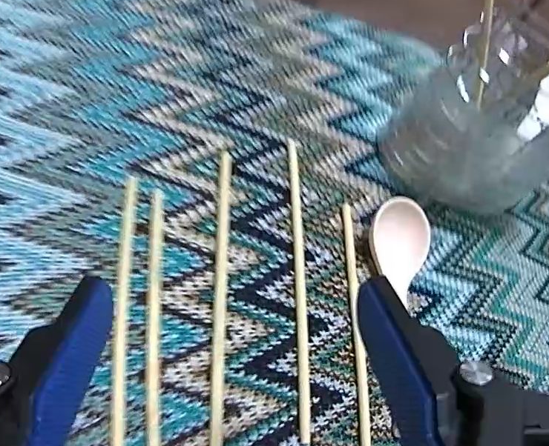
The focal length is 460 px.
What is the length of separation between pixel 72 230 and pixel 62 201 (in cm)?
1.8

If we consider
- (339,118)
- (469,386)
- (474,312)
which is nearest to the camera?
(469,386)

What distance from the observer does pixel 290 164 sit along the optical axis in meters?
0.297

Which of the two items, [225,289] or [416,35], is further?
[416,35]

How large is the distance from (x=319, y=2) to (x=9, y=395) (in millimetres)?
1205

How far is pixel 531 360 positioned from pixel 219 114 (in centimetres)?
29.9

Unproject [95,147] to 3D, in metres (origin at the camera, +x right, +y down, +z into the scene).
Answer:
(-0.104, -0.043, 0.248)

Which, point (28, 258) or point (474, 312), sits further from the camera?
point (474, 312)

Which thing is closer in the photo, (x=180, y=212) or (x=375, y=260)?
(x=180, y=212)

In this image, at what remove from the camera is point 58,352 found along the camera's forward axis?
0.083 metres

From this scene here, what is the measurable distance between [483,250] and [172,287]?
0.245m

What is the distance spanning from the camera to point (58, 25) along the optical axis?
0.278 meters

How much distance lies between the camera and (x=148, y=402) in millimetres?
194

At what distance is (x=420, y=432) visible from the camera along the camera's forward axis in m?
0.077

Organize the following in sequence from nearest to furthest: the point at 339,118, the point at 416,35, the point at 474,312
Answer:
the point at 474,312 < the point at 339,118 < the point at 416,35

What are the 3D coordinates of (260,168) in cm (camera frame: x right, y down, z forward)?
(-0.9, -3.5, 28.9)

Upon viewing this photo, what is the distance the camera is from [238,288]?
243 mm

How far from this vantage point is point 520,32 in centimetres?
25.2

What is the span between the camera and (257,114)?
0.311 meters

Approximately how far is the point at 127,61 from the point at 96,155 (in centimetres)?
8.4

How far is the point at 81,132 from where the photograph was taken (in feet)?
0.814

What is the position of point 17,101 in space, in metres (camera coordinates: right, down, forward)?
(-0.156, -0.071, 0.238)
